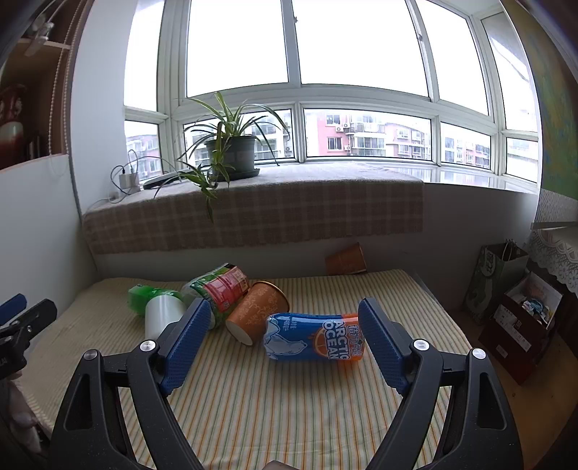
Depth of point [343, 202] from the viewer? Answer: The camera is separated from point [343, 202] by 45.6 cm.
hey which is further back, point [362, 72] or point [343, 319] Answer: From the camera's viewpoint, the farther of point [362, 72] and point [343, 319] is point [362, 72].
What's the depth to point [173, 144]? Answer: The z-distance from the camera to point [173, 144] is 105.7 cm.
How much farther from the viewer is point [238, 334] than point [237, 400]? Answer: Behind point [237, 400], at a greater camera distance, sits point [238, 334], by 7.9 cm.
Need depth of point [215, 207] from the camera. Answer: Point [215, 207] lies at roughly 45.8 cm from the camera.
